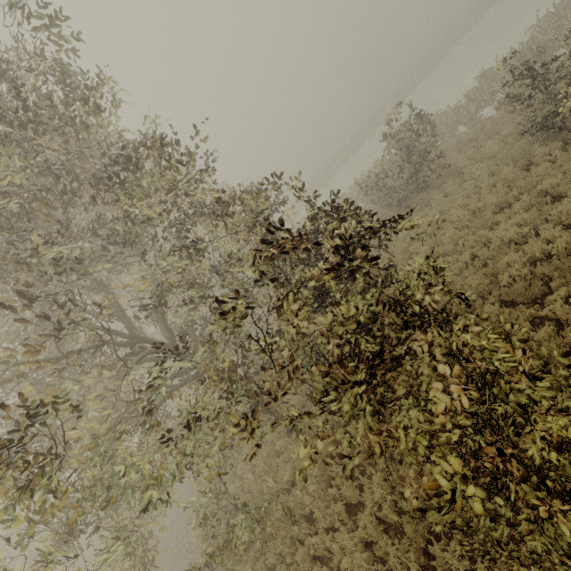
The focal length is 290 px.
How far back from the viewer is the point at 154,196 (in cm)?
471

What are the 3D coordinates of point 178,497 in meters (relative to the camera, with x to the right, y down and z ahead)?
(-5.15, 10.23, 13.79)

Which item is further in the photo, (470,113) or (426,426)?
(470,113)

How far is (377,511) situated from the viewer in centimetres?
651

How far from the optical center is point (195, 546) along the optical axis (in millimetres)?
10547

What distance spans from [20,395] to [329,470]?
305 inches

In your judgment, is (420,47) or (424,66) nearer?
(424,66)

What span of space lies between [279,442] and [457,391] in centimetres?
994

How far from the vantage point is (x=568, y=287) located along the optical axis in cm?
651

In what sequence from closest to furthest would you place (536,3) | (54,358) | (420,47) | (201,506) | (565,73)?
(54,358)
(201,506)
(565,73)
(536,3)
(420,47)

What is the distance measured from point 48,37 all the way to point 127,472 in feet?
20.5

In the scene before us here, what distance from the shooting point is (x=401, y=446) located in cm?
271

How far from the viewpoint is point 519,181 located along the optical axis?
9.51 meters

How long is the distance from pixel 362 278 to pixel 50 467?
424 centimetres

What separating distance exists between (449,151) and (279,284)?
676 inches

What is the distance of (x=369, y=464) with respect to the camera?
24.8 feet

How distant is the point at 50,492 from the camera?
334 cm

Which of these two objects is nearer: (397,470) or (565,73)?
(397,470)

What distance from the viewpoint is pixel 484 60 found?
995 inches

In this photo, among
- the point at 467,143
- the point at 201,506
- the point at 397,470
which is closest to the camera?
the point at 397,470

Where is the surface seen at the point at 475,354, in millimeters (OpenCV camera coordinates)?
(2134, 778, 3213)

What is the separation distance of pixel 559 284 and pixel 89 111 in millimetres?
10244
